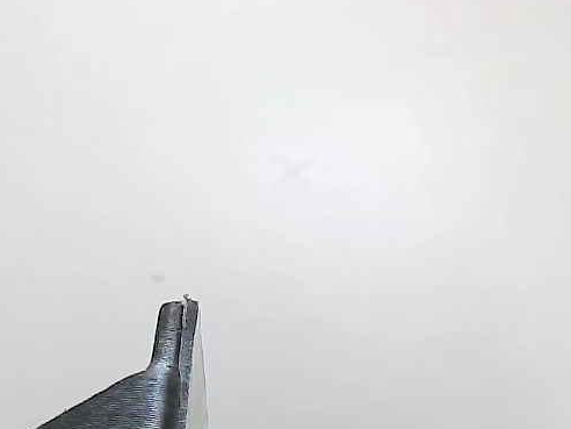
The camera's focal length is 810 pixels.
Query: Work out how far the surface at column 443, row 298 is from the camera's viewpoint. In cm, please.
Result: 23
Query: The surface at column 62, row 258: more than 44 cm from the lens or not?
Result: No
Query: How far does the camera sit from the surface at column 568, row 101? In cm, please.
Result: 26
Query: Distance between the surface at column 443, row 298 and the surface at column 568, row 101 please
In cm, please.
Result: 9
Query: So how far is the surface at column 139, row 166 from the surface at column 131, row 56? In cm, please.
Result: 4
